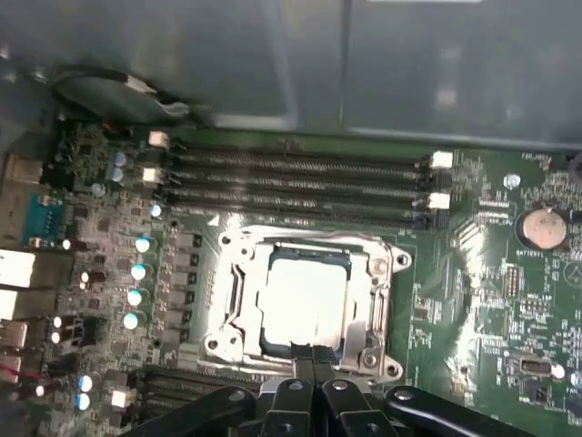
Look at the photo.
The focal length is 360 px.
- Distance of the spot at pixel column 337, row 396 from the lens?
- 4.1 in from the camera.
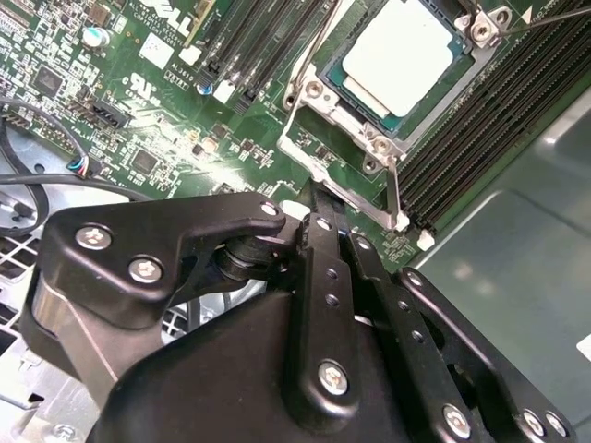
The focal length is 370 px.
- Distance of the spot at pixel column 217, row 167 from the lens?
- 8.0 in from the camera.
